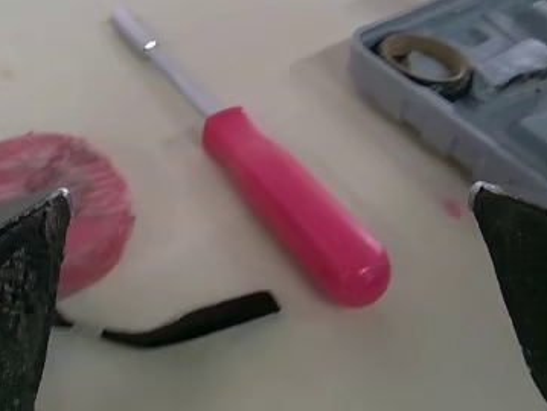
Operator: Camera-to-point at 346,93 range in centimeters?
Robot: 25.4 centimeters
Operator: Quick check: how far is the point at 346,93 from the point at 168,40 in centimeters?
Robot: 8.2 centimeters
Operator: Distance of the point at 395,69 from the lens in centimeters?
Robot: 25.0 centimeters
Operator: i need the depth for the point at 137,19
Answer in centimeters.
Robot: 26.6 centimeters
Operator: how about the point at 442,52, is it farther than 40 centimeters from the camera
Reply YES or NO.
Robot: NO
Operator: What depth would a depth sensor at the camera report for the point at 256,253 in centimeters?
Robot: 19.2 centimeters
Operator: what is distance of the point at 168,40 to the camera
Answer in centimeters.
Robot: 25.9 centimeters
Operator: Tell me how far into the scene the point at 441,70 sits, measured from the camera. Answer in centimeters.
Robot: 26.1 centimeters
